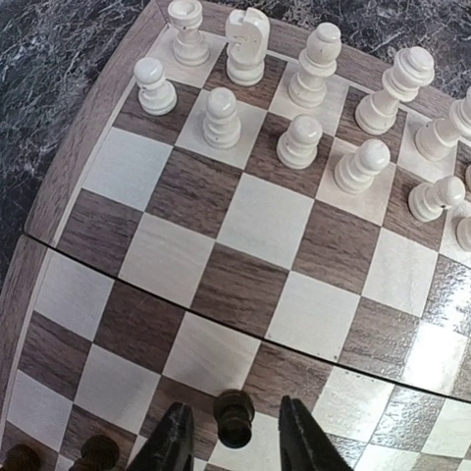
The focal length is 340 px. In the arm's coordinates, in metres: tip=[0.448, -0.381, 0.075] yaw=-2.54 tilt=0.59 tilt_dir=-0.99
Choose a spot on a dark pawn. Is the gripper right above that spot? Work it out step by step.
Dark pawn: at (234, 411)
Spot straight below the gripper: (236, 391)
Gap right in the image ≈ -0.001 m
Gap up in the image ≈ -0.004 m
Image right, in the arm's axes = (cos(yaw), sin(yaw)) = (cos(-2.54), sin(-2.54)) = (-0.824, -0.566)
Image up, in the arm's axes = (-sin(yaw), cos(yaw)) = (0.566, -0.824)
Move = gap right × image right + gap up × image up = -0.001 × (-0.824, -0.566) + (-0.004) × (0.566, -0.824) = (-0.001, 0.004) m
Target = tip + move = (0.448, -0.381) + (-0.001, 0.004) = (0.447, -0.377) m
Length of the move = √((-0.001)² + 0.004²) = 0.004 m
Lined up (within 0.02 m)? 0.004 < 0.02, so yes
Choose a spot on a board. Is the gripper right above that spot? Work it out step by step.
Board: at (205, 270)
Spot straight below the gripper: (236, 391)
Gap right in the image ≈ -0.010 m
Gap up in the image ≈ 0.047 m
Image right, in the arm's axes = (cos(yaw), sin(yaw)) = (cos(-2.54), sin(-2.54)) = (-0.824, -0.566)
Image up, in the arm's axes = (-sin(yaw), cos(yaw)) = (0.566, -0.824)
Move = gap right × image right + gap up × image up = -0.010 × (-0.824, -0.566) + 0.047 × (0.566, -0.824) = (0.035, -0.033) m
Target = tip + move = (0.448, -0.381) + (0.035, -0.033) = (0.483, -0.414) m
Length of the move = √(0.035² + (-0.033)²) = 0.048 m
Lined up (within 0.02 m)? 0.048 ≥ 0.02, so no
